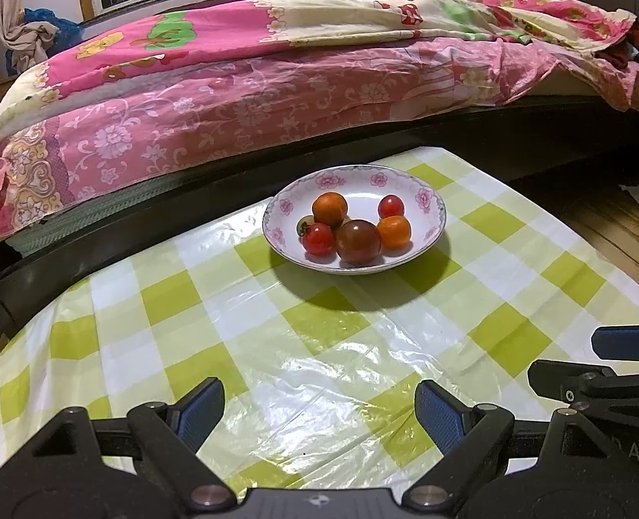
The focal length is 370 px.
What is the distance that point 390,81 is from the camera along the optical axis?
45.3cm

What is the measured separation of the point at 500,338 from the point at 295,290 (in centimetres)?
18.5

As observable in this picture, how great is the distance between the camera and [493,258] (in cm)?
33.9

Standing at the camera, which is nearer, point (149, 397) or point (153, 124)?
point (149, 397)

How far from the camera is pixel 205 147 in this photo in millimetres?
398

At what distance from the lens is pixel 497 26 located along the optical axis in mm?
644

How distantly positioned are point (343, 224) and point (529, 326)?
19.9 centimetres

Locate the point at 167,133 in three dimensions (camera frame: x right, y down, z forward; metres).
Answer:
(-0.167, -0.143, 0.371)

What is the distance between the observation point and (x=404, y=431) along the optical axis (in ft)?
0.735

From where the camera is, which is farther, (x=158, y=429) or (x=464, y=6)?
(x=464, y=6)

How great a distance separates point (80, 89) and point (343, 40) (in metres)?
0.338

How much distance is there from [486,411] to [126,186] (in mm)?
411

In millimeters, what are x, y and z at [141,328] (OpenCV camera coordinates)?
(-167, 62, 315)

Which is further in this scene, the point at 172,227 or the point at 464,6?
the point at 464,6

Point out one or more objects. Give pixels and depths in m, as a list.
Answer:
- white floral bowl (430, 202): 0.375 m
- dark brown tomato (358, 242): 0.324 m
- pink floral quilt (266, 77): 0.405 m

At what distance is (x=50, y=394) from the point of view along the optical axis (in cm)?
24.0

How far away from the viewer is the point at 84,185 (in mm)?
356

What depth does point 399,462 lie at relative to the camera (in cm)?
20.7
